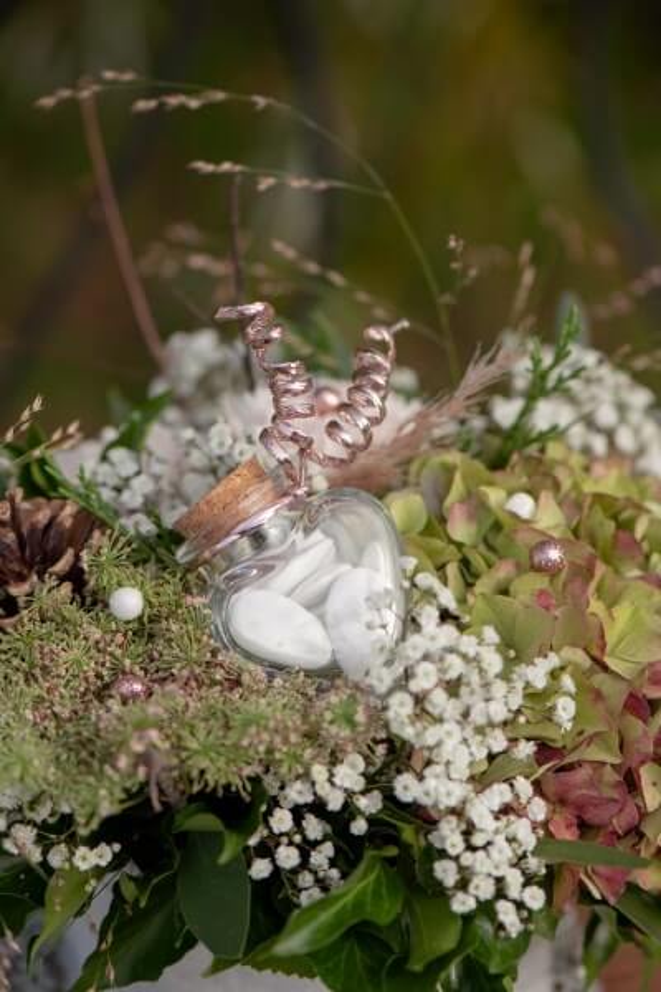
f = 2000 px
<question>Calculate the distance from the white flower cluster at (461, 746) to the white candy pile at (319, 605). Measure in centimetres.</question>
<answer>Approx. 6.1 cm.</answer>
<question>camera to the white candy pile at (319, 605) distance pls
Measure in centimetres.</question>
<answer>Approx. 57.5 cm.</answer>
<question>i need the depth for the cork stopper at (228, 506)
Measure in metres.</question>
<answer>Approx. 0.568 m.</answer>
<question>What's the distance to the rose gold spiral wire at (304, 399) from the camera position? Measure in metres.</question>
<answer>Approx. 0.575 m.</answer>
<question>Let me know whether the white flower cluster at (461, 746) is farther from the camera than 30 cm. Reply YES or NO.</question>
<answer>YES.</answer>
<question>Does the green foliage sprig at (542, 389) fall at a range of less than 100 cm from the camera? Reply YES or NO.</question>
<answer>YES.</answer>
